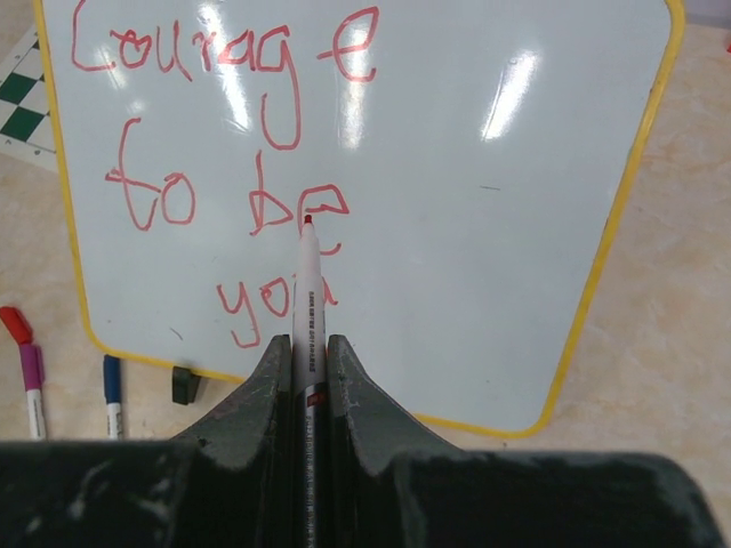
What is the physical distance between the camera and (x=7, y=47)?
53.1 centimetres

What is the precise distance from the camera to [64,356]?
0.398 metres

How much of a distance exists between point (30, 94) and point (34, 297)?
0.793 feet

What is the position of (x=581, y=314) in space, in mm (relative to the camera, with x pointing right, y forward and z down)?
(128, 304, 24)

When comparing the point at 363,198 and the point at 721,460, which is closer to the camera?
the point at 363,198

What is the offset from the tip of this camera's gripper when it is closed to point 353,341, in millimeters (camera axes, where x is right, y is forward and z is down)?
(7, 188, 25)

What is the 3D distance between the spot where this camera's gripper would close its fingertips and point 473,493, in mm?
119

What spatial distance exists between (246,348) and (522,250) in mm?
200

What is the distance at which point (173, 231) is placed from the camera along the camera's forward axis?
32.4 centimetres

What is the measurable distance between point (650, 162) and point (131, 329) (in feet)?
1.524

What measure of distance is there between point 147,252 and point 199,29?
0.494 feet

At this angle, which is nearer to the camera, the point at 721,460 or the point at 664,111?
the point at 721,460

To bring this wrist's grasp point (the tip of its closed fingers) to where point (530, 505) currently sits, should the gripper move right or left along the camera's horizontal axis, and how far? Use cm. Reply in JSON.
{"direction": "right", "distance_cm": 2.6}

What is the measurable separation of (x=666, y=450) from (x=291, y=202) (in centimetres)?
31.9

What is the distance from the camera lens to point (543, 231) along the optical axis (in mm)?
287

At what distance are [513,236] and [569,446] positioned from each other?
0.589ft

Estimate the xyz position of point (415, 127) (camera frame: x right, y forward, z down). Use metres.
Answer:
(0.027, 0.274, -0.080)

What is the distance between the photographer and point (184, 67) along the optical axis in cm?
27.9

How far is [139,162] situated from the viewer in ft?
1.010

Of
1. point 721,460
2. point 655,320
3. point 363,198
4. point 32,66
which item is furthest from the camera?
point 32,66

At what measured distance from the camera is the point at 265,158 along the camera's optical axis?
294 millimetres

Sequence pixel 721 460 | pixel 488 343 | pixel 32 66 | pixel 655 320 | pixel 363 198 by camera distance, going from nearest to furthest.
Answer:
1. pixel 363 198
2. pixel 488 343
3. pixel 721 460
4. pixel 655 320
5. pixel 32 66

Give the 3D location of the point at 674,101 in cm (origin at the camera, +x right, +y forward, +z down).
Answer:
(28.9, 48.3, -16.3)

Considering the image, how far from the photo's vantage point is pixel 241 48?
0.270 metres

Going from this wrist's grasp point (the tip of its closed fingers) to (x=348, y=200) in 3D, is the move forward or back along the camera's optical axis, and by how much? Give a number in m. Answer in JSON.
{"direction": "forward", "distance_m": 0.148}

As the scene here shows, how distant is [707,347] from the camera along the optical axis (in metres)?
0.396
